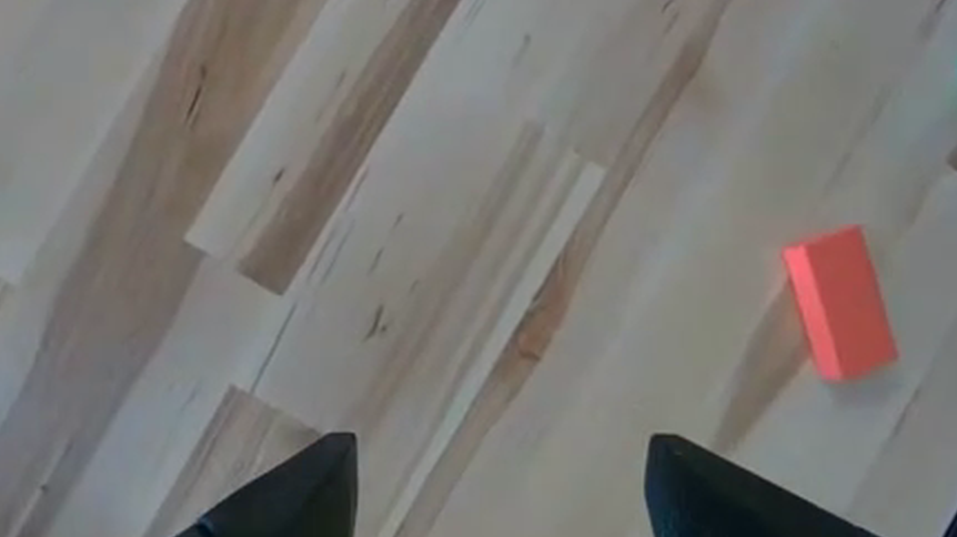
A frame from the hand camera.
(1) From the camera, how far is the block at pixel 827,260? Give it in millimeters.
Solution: 303 millimeters
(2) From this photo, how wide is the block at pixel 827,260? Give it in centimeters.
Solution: 3.3 centimeters
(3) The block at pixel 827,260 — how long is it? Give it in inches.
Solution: 2.5 inches
